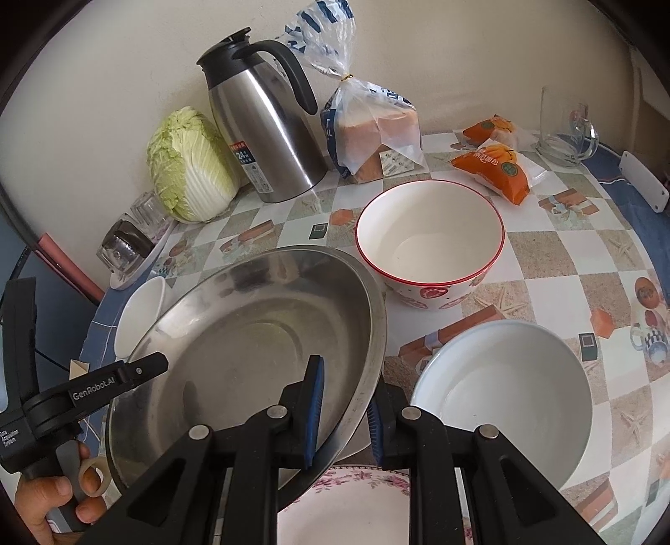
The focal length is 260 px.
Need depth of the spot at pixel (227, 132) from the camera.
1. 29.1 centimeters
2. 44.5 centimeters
1
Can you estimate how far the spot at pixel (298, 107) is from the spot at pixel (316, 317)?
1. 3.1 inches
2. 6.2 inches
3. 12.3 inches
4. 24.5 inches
3
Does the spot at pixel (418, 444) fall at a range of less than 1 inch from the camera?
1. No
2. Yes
1
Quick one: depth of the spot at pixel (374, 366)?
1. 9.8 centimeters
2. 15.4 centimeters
1
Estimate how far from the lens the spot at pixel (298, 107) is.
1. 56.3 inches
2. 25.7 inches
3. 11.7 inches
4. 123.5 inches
3
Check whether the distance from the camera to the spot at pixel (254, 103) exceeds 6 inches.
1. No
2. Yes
2
